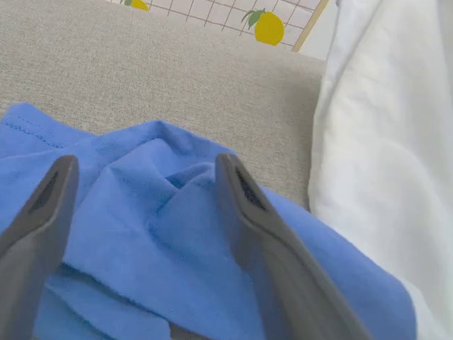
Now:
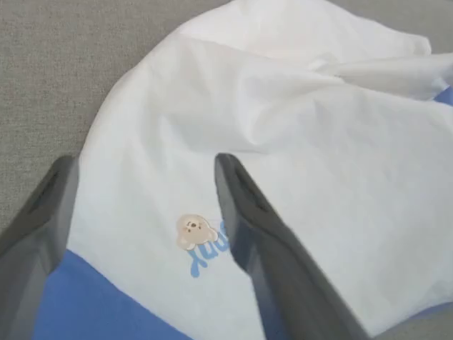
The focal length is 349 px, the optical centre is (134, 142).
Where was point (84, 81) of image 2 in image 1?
[87, 65]
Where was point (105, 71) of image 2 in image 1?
[108, 63]
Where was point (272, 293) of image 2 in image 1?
on the gripper
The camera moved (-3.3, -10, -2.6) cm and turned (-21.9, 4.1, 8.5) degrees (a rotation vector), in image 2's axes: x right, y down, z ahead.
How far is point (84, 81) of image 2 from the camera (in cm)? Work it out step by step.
Same point in image 1: (87, 65)
Lens distortion: small
Corrected for the turn = (87, 65) rotated by (21.9, -4.1, -8.5) degrees = (26, -86)
Disparity in y = -86 - 81 = -167 px
Pixels from centre = -86 - 142 = -228 px
Depth = (focal length · move down - pixels from centre · move ahead) / disparity = (349 · (-10) - (-228) · (-2.6)) / (-167) = (-3490 - 592.8) / (-167) = -4082.8 / (-167) = 24.4 cm
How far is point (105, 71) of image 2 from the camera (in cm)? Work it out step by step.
Same point in image 1: (108, 63)
Lens distortion: small
Corrected for the turn = (108, 63) rotated by (21.9, -4.1, -8.5) degrees = (50, -92)
Disparity in y = -92 - 71 = -163 px
Pixels from centre = -92 - 142 = -234 px
Depth = (focal length · move down - pixels from centre · move ahead) / disparity = (349 · (-10) - (-234) · (-2.6)) / (-163) = (-3490 - 608.4) / (-163) = -4098.4 / (-163) = 25.1 cm
